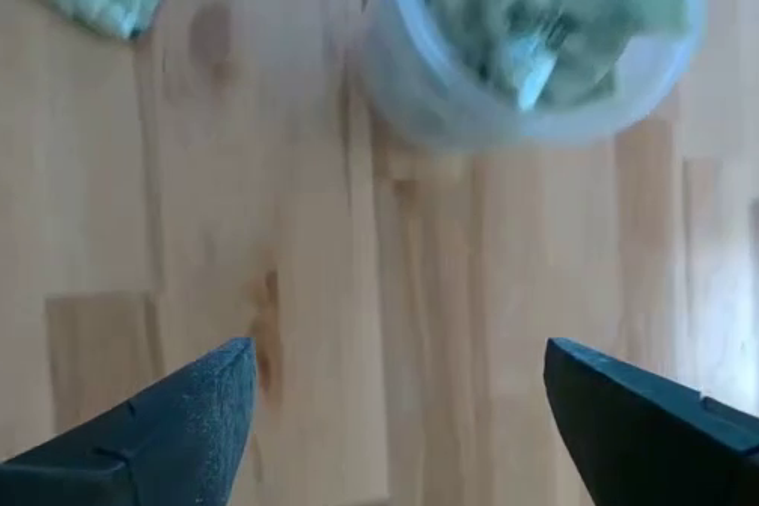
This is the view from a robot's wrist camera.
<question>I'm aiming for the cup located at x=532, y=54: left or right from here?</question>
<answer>right</answer>
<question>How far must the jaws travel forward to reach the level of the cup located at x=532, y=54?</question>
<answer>71 mm</answer>
